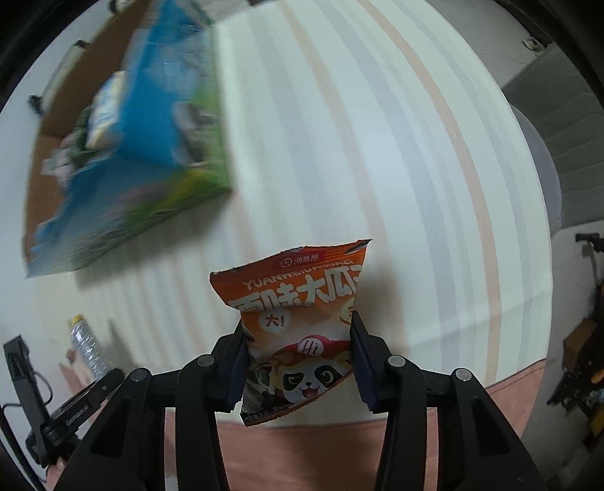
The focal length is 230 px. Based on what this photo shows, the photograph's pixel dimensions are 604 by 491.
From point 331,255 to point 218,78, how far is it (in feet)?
0.58

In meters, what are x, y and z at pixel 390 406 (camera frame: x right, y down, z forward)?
(0.029, 0.047, 0.058)

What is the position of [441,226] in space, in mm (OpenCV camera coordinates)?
(81, -17, 116)

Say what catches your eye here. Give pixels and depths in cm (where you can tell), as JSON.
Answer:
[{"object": "orange snack packet", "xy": [298, 329], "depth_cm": 8.8}, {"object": "striped cloth", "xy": [377, 151], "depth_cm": 12.2}, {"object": "plastic bottle", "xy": [85, 346]}]

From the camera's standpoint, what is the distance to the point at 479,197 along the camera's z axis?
4.21 inches

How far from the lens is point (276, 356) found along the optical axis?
88 mm

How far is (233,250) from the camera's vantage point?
5.87 inches

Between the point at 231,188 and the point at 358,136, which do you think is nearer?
the point at 358,136

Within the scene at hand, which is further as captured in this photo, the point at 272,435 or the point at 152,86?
the point at 272,435

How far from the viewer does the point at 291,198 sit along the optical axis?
0.449ft

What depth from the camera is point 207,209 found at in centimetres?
15.2

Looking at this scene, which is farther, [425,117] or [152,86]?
[425,117]

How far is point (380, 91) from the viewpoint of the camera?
0.381 feet

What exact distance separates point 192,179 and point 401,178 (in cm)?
11.8

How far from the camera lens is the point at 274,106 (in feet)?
0.44

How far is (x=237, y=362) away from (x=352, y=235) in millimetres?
90

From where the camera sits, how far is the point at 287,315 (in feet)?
0.29
